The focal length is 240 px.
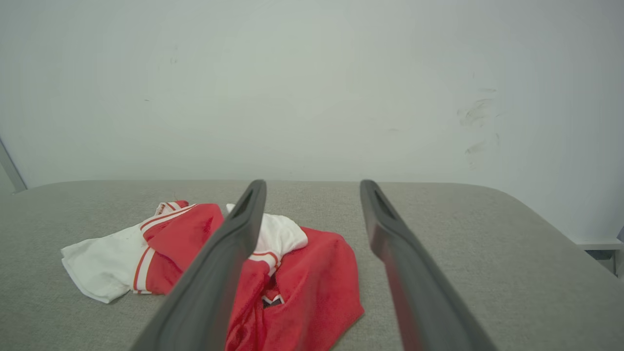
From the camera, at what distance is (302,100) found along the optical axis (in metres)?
0.593

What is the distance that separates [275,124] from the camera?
62.2cm

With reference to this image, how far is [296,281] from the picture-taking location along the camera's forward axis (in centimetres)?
19.7

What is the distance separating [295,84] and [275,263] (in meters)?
0.466

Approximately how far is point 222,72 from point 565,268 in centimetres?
71.3

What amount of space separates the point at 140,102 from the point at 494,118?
91.5cm

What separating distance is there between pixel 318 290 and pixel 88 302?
24.7cm

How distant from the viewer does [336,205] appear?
39.5 centimetres

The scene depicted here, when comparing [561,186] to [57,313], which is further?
[561,186]

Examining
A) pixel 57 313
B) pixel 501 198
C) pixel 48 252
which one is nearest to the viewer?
pixel 57 313

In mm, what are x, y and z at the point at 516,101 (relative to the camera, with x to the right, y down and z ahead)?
(485, -168, 548)

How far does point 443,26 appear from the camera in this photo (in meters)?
0.505

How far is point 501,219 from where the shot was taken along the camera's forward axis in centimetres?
36.1

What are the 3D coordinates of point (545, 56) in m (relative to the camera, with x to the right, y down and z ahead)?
(0.523, -0.260, 0.505)

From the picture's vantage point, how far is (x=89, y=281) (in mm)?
254

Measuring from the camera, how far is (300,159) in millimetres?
654

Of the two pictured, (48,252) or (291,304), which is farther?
(48,252)

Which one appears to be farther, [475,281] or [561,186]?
[561,186]

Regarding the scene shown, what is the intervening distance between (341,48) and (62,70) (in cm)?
76.2

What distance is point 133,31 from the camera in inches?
22.23

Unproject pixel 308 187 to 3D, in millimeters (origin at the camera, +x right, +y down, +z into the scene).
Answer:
(-6, 29, 472)

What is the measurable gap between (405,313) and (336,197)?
1.186ft

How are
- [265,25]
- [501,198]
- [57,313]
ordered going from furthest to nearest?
[265,25], [501,198], [57,313]
